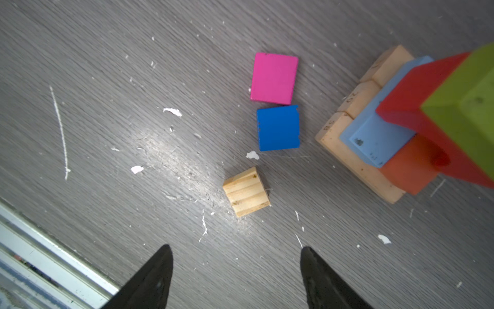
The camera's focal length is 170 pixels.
### If a gradient fades the image to black at its bottom edge, which of the magenta cube at pixel (274,77) or the tan cube at pixel (246,192) would be dimmed more?
the tan cube

### If I flick the tower at pixel (375,139) sideways toward whichever left-or-right border of the image is farthest, does it go right or left?
left

### If a vertical line swept across the image from right to left, which would it hit last: the magenta cube at pixel (274,77) or the tower at pixel (375,139)?
the magenta cube

